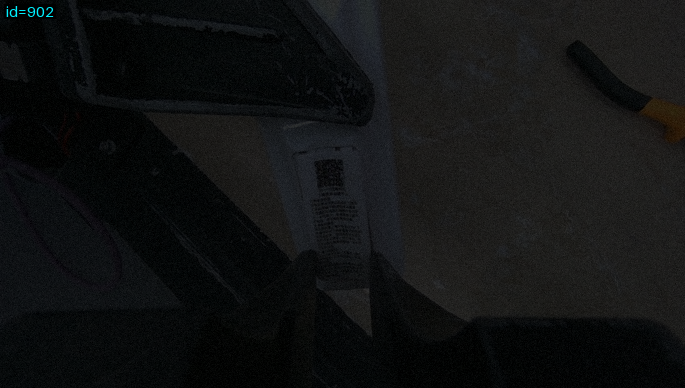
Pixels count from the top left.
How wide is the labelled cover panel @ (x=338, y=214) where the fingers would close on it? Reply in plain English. Around 2.4 cm across.
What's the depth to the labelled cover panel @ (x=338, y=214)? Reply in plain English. Depth: 13.6 cm.
